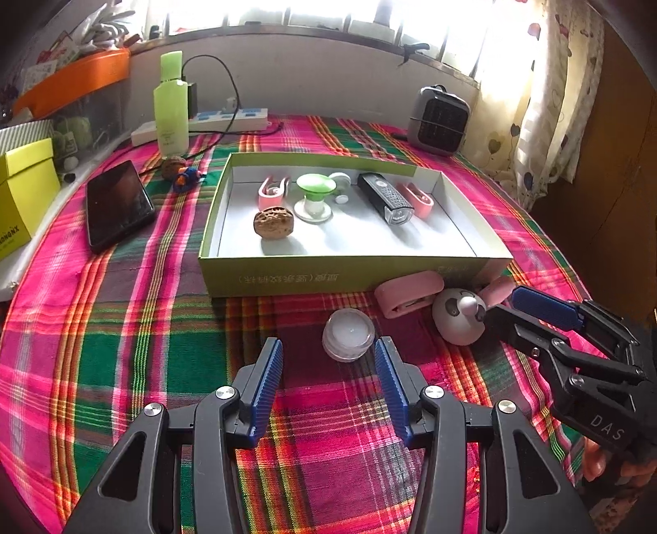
Depth reading at the point at (485, 331)? [millimetres] Answer in JSON.
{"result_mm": 169}

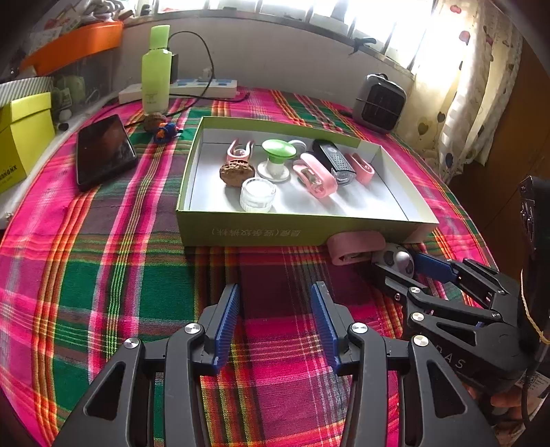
Depth reading at the point at (256, 161)? [millimetres] Answer in JSON.
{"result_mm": 218}

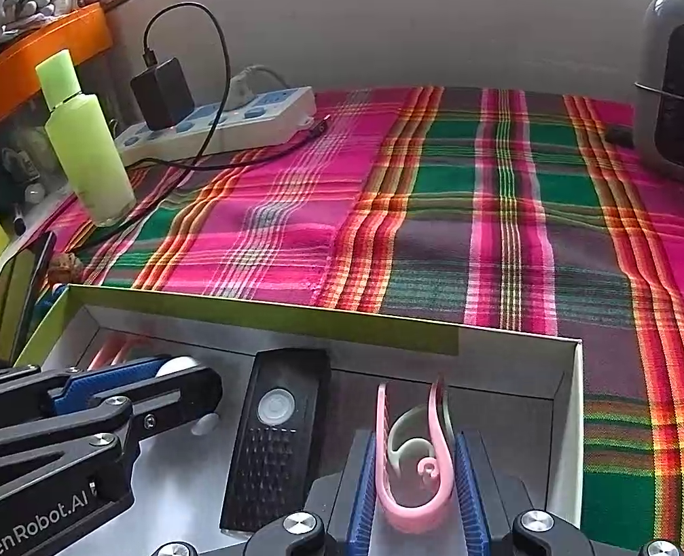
Depth reading at the point at (663, 406)? [millimetres] Answer in JSON.
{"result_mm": 115}

